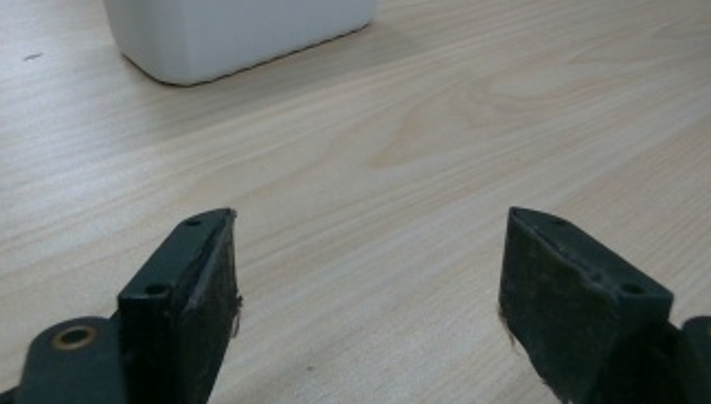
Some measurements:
camera depth of the spot at (268,249): 155 millimetres
the white tub seen at (240,3) depth (from camera): 203 millimetres
farther of the spot at (231,102) and the spot at (683,306): the spot at (231,102)
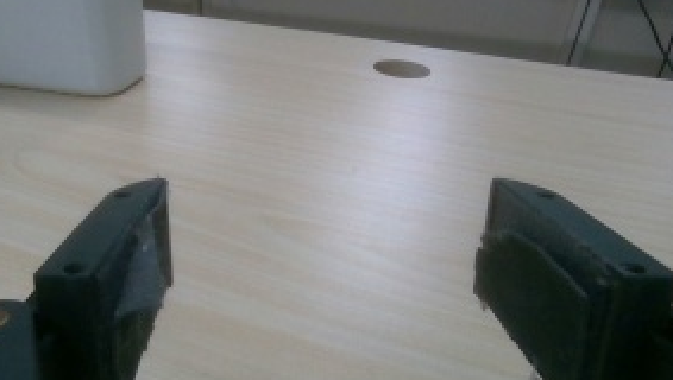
camera depth of the white holder seen at (22,1): 318 millimetres
the spot at (58,347) depth (from camera): 65 millimetres
farther of the spot at (419,336) and the spot at (669,136): the spot at (669,136)
